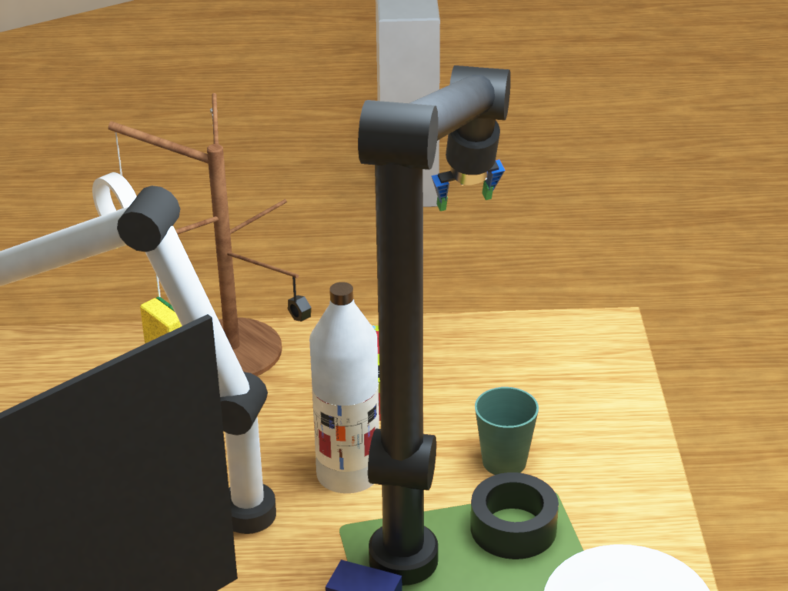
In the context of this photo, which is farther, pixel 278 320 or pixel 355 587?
pixel 278 320

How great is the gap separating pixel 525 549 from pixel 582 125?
97.34 inches

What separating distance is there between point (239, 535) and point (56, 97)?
2694 millimetres

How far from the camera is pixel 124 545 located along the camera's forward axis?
169.2 cm

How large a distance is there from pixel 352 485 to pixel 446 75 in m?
2.620

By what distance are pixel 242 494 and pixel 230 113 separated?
2.496 m

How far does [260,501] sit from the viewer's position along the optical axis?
207.3 cm

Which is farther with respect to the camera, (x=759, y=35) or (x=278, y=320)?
(x=759, y=35)

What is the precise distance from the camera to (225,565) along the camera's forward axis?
5.974ft

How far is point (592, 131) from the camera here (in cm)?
430.8

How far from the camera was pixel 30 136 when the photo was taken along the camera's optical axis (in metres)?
4.318

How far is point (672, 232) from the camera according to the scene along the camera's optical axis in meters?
3.889

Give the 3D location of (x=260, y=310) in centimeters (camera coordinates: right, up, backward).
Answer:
(-31.0, -3.5, -364.0)

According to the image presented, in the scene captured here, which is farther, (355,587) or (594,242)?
(594,242)

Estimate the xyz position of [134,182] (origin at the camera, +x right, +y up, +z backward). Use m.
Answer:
(-0.681, 0.296, -4.112)

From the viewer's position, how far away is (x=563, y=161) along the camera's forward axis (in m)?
4.174

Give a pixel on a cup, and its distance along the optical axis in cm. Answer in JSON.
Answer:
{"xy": [505, 428], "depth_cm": 209.6}

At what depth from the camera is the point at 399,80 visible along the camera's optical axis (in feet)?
12.410
